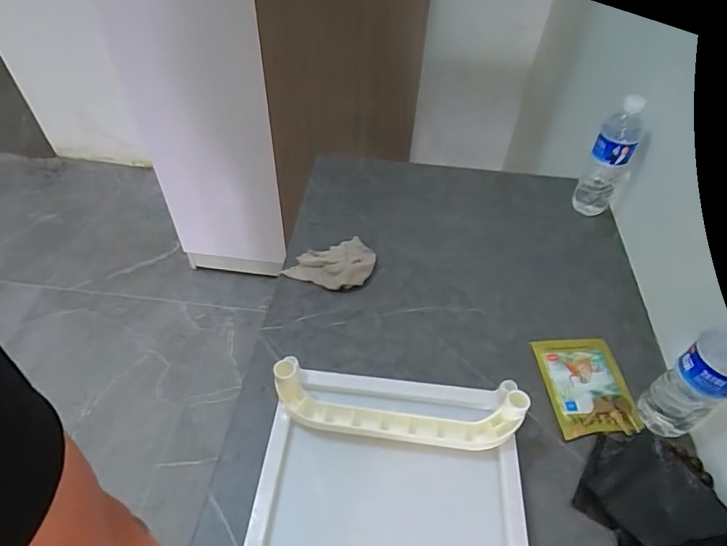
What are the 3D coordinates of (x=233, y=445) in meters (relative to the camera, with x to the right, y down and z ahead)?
(-0.165, 0.219, 0.589)

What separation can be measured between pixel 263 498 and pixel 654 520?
43.8 cm

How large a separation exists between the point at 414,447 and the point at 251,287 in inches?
44.01

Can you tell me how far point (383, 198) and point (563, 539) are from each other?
617mm

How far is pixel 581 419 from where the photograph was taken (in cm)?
61.3

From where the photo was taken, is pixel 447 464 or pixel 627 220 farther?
pixel 627 220

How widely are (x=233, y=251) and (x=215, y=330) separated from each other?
1.584ft

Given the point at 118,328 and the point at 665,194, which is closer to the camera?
the point at 665,194

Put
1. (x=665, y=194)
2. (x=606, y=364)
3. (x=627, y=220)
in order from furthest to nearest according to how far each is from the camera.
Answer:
1. (x=665, y=194)
2. (x=627, y=220)
3. (x=606, y=364)

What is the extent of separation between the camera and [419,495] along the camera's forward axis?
1.750 ft

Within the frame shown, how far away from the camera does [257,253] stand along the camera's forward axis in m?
1.876

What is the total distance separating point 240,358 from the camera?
1.405m

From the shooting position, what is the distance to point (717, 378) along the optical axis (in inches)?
19.66

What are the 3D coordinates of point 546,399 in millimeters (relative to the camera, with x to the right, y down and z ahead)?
(250, 172, 633)

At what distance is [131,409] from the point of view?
1.292 meters

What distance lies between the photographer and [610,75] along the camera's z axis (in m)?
1.141

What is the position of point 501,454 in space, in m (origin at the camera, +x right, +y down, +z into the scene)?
(0.164, 0.215, 0.548)

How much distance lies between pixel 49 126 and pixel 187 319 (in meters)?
0.942

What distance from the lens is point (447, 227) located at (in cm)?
86.4

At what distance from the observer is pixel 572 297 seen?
2.487 ft

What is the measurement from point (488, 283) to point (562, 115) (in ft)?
2.392

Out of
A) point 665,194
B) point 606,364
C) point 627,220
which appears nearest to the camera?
point 606,364

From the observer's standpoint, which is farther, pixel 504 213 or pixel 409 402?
pixel 504 213
